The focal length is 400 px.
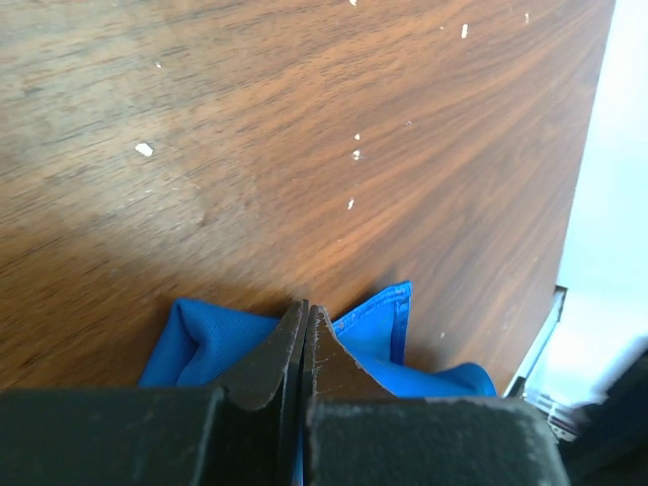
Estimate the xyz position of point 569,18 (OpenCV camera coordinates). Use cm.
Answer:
(18.9, -18.0, 30.8)

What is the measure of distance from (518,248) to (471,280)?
4.44 inches

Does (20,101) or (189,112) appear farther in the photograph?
(189,112)

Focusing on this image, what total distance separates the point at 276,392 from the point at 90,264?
5.6 centimetres

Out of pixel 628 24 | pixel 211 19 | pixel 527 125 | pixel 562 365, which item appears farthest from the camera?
pixel 562 365

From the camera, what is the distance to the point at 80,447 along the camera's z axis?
0.030 m

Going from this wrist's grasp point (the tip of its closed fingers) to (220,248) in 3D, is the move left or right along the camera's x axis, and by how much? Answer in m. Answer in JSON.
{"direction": "left", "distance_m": 0.025}

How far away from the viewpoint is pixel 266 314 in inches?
5.59

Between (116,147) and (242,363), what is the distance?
0.057m

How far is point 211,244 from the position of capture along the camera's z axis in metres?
0.116

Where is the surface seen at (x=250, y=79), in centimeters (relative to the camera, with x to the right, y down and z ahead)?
(-2.3, -4.7, 11.1)

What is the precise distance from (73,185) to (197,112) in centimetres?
3.5

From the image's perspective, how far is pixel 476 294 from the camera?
1.056 ft

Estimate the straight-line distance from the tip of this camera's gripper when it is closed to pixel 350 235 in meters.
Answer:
0.038

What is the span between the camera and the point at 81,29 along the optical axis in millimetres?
79

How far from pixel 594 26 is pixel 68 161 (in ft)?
1.518

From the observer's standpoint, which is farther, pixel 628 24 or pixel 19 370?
pixel 628 24

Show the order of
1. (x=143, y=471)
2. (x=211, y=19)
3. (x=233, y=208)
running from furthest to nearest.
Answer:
1. (x=233, y=208)
2. (x=211, y=19)
3. (x=143, y=471)

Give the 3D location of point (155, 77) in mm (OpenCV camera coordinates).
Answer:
(-41, -39, 91)

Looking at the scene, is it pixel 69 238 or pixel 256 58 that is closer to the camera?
pixel 69 238

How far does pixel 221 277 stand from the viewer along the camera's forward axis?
12.2 cm

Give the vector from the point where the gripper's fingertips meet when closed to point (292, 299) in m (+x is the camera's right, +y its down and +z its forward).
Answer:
(-0.006, -0.004, 0.002)

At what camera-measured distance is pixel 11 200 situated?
0.078 meters

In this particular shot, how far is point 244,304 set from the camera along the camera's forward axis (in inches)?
5.22

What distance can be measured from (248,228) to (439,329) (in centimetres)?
19.7

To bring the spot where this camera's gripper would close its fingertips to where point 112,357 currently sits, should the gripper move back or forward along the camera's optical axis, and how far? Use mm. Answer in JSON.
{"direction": "back", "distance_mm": 46}

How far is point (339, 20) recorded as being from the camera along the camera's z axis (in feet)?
0.424
